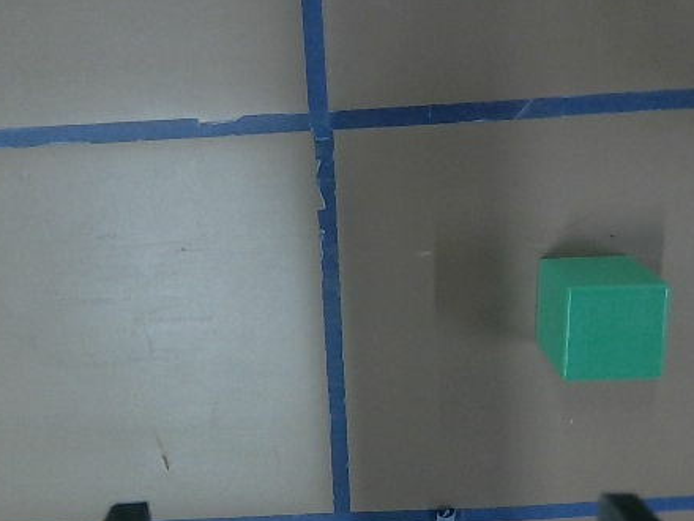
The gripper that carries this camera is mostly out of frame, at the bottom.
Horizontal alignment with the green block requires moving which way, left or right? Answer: The green block? right.
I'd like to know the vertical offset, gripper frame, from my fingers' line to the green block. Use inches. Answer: Move 0.4 in up.
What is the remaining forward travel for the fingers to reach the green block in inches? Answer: I'd say 7.6 in.
